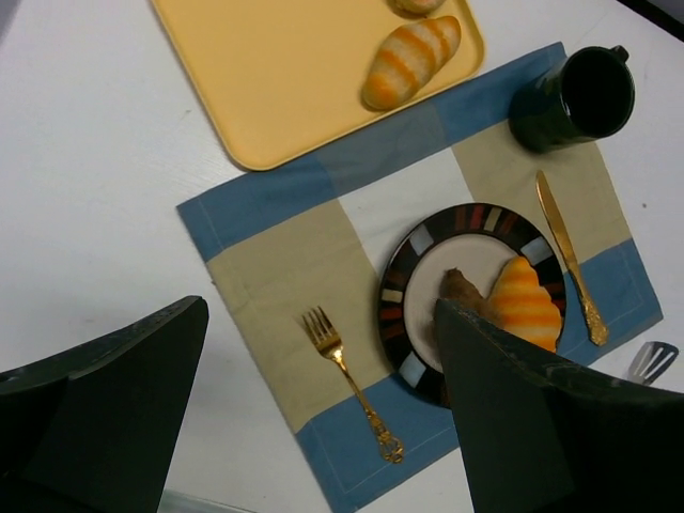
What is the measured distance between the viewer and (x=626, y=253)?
51.8 centimetres

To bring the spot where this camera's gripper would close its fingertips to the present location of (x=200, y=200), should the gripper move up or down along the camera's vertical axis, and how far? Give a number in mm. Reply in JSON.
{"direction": "up", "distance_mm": 75}

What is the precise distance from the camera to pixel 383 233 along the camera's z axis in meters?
0.45

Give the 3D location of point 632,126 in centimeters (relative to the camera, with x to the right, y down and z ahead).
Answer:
(37.2, -16.7, 51.7)

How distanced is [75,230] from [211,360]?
177 millimetres

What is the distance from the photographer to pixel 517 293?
436 mm

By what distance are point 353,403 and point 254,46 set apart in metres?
0.38

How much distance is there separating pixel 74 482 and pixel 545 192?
52.3cm

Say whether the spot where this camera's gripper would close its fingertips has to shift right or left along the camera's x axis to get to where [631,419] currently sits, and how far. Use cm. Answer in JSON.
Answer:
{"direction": "right", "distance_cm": 4.4}

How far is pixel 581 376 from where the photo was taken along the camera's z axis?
0.267 ft

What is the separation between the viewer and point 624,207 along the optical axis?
1.699ft

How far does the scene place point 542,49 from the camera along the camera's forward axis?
48.4 cm

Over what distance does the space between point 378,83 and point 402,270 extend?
191 mm

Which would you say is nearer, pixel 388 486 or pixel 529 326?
pixel 529 326

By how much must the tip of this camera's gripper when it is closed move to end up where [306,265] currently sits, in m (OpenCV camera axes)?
(-0.023, -0.012, 0.281)

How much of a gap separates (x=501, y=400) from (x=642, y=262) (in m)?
0.56

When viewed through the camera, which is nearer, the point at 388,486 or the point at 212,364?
the point at 212,364

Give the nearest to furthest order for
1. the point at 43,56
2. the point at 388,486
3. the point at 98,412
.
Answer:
the point at 98,412, the point at 43,56, the point at 388,486

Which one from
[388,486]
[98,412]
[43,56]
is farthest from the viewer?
[388,486]

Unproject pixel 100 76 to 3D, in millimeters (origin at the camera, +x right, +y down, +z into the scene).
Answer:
(-220, -174, 391)

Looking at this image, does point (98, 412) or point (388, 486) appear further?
point (388, 486)

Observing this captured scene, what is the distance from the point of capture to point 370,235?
44.4cm

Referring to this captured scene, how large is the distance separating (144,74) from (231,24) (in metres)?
0.10

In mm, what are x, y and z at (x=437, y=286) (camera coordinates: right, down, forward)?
(112, 29, 454)

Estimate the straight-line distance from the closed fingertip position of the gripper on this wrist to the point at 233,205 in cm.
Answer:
28.8

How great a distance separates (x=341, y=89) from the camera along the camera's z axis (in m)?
0.44

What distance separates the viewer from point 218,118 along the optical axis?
41.0 cm
